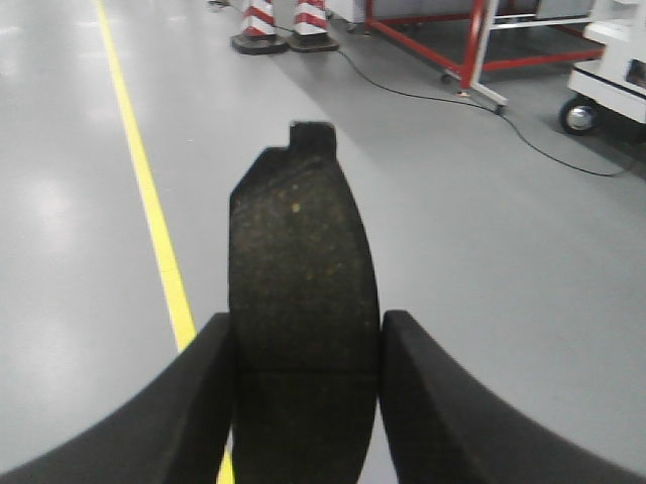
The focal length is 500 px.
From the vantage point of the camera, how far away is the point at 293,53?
3.526 meters

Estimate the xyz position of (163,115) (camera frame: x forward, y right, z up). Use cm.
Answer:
(257.9, -75.5, 54.5)

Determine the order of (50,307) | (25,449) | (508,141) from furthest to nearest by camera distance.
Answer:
1. (508,141)
2. (50,307)
3. (25,449)

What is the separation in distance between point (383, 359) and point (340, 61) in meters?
3.507

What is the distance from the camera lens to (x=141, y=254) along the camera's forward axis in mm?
1679

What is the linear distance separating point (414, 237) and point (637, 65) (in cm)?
131.7

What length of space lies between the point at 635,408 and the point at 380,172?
126.5cm

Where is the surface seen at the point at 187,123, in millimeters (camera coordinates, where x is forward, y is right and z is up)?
(2518, -616, 492)

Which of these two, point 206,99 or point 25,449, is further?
point 206,99

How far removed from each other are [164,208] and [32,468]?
74.98 inches

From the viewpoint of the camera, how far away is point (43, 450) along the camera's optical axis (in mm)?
1085

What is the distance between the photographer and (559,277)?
164.9cm

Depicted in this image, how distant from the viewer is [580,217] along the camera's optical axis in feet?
6.372

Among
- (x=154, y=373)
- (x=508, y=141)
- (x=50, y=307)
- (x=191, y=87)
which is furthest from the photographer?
(x=191, y=87)

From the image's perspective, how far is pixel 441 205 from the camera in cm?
199.2

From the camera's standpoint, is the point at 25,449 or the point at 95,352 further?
the point at 95,352

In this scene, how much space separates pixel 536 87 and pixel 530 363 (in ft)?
7.469

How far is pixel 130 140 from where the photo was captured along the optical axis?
234.3 centimetres

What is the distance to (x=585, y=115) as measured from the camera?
2.462 m

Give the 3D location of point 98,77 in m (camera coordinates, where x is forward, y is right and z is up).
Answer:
(2.992, -1.258, 0.860)

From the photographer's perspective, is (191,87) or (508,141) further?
(191,87)

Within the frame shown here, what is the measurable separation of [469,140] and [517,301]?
113.5 cm

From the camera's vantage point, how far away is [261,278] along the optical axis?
11.7cm
